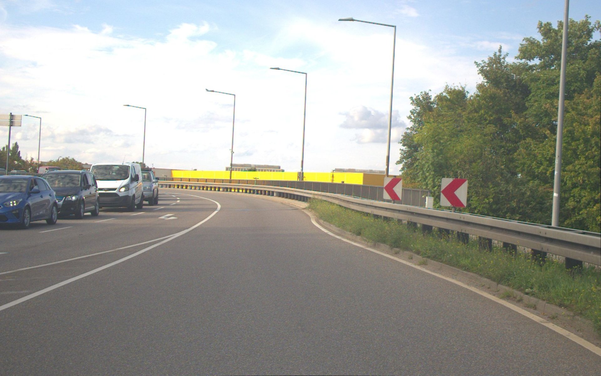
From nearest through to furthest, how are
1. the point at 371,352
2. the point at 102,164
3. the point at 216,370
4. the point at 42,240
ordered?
the point at 216,370
the point at 371,352
the point at 42,240
the point at 102,164

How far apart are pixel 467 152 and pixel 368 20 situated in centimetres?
1690

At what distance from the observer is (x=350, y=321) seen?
11.0 metres

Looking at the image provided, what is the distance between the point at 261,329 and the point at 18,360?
2611mm

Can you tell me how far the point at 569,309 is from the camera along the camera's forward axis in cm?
1139

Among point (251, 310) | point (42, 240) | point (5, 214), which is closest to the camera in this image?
point (251, 310)

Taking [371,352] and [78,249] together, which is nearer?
[371,352]

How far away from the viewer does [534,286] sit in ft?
41.6

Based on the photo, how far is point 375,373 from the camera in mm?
8174

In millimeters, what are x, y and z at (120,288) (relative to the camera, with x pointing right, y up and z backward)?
(-2301, -1334, -13844)

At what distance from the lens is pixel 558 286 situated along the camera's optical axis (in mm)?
12117

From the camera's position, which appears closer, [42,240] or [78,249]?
[78,249]

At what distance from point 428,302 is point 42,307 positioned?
14.7ft

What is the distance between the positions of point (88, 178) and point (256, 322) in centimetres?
2705

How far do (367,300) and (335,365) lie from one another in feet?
13.8

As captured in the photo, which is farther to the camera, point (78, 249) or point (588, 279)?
point (78, 249)

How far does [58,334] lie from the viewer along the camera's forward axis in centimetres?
989

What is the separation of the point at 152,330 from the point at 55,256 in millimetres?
9528

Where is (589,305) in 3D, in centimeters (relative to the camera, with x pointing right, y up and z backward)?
(289, -120, -1065)

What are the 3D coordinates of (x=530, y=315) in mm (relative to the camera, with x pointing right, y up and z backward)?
(2511, -1411, -11608)

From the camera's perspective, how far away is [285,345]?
30.7 ft

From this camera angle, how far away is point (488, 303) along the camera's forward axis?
12.7 m

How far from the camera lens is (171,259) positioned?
18.6 m
